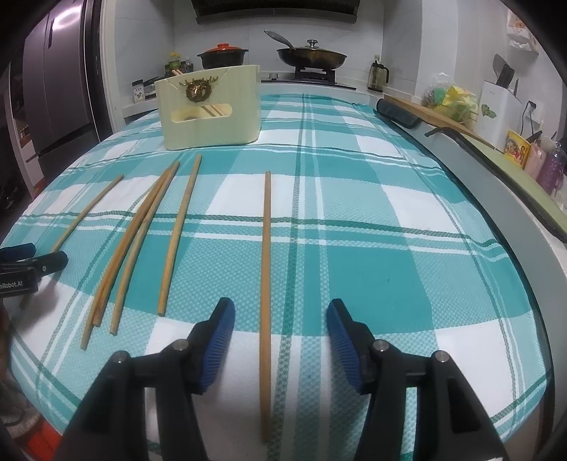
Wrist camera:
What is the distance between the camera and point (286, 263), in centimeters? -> 14.7
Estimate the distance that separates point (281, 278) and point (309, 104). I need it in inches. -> 24.3
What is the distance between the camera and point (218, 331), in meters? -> 0.090
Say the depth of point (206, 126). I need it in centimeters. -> 27.6
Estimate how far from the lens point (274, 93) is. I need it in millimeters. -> 629
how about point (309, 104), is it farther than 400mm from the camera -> yes
